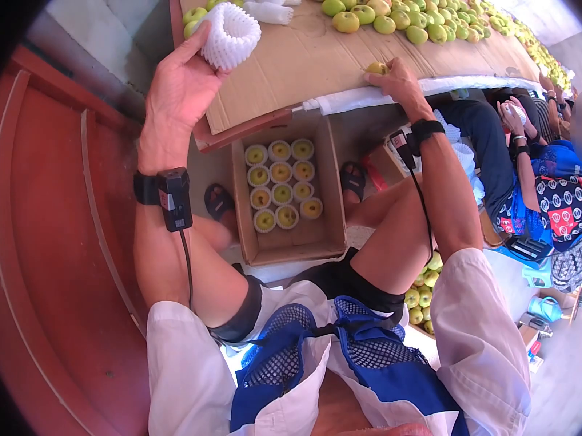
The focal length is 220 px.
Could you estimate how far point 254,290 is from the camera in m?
0.452

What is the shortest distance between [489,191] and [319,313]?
648mm

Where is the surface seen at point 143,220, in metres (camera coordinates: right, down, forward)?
(-0.180, 0.002, 0.228)

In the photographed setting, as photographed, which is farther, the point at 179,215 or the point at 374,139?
the point at 374,139

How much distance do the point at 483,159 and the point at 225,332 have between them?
2.718 feet

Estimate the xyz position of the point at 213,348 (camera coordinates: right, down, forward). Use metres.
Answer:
(-0.109, 0.178, 0.257)

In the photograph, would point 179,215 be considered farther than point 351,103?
No

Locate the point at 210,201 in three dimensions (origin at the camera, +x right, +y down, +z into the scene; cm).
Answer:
(-29.1, -6.1, 76.9)

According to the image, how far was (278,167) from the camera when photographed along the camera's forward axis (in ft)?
2.441

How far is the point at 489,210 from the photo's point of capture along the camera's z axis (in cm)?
52.9

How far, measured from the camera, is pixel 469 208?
0.812ft

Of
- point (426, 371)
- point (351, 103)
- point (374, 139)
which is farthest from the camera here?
point (374, 139)

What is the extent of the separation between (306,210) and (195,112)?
57.9 cm

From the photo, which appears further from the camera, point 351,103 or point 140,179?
point 351,103

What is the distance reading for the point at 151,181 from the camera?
0.698 feet

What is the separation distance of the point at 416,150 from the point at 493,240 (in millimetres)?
637

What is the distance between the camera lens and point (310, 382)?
6.00 inches

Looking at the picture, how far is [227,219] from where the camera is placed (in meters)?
0.739

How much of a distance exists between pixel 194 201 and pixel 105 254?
1.582 feet

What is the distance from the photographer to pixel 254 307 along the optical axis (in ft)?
1.402

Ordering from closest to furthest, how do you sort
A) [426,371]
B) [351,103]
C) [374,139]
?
[426,371] < [351,103] < [374,139]

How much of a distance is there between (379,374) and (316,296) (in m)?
0.279

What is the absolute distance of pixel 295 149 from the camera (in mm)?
757
